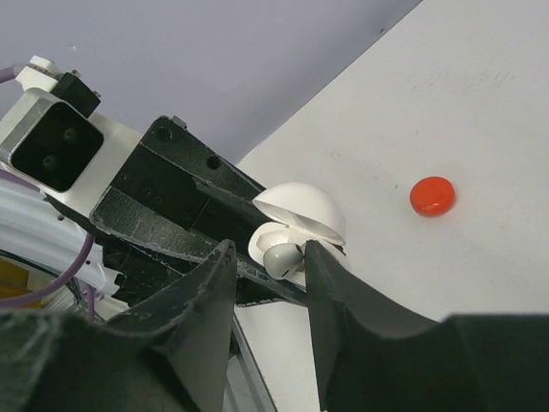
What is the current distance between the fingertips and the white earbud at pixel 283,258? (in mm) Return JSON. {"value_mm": 7}
